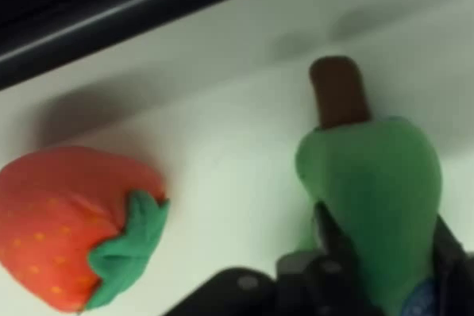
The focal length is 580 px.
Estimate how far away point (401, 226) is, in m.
0.137
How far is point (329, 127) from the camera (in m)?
0.162
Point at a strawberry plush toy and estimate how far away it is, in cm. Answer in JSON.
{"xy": [76, 200], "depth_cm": 16.2}
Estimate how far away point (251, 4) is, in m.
0.165
